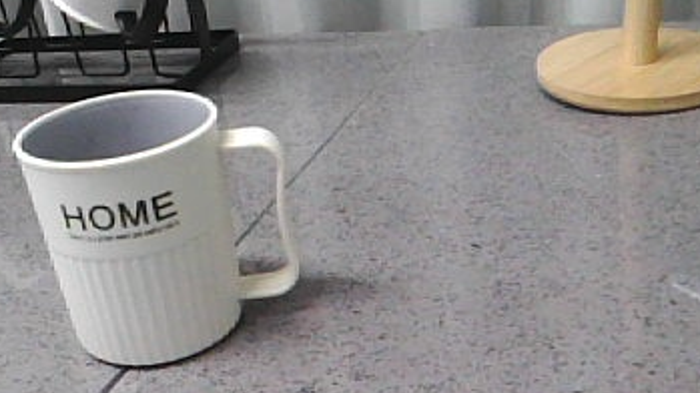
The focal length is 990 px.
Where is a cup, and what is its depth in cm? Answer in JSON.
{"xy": [121, 169], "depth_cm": 37.2}
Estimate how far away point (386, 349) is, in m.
0.41
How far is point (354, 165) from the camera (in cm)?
58.1
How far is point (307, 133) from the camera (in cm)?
63.3
